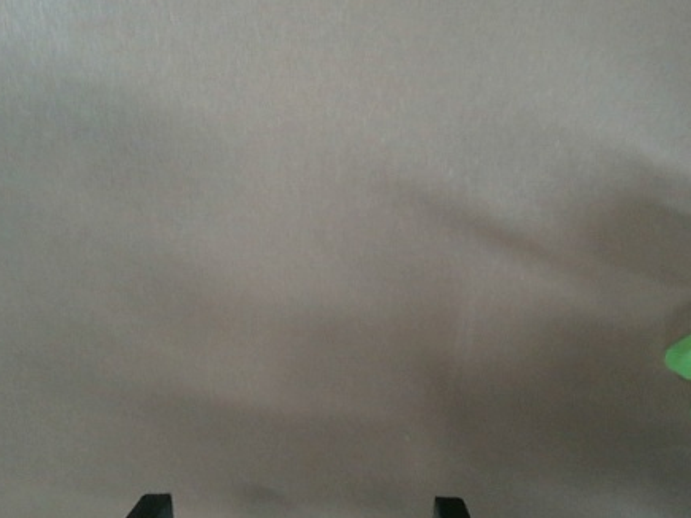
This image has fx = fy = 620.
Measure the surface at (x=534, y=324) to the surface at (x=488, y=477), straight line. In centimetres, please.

4.9 centimetres

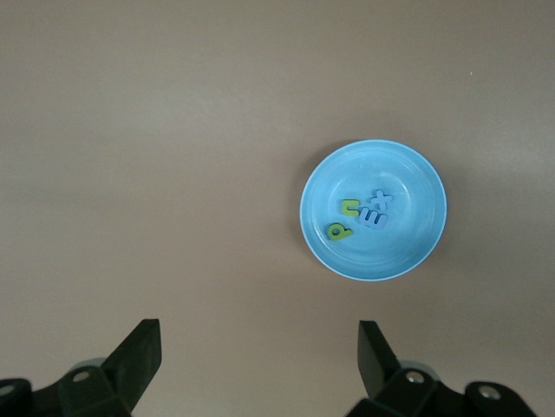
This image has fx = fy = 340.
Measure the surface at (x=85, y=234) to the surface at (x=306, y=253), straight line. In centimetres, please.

35.2 centimetres

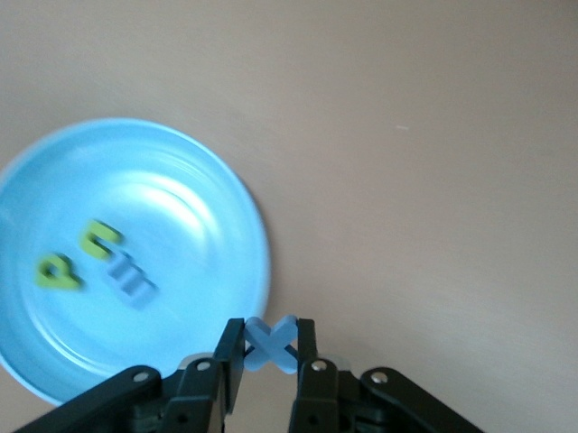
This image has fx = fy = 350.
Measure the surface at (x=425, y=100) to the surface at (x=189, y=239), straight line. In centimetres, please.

20.4 centimetres

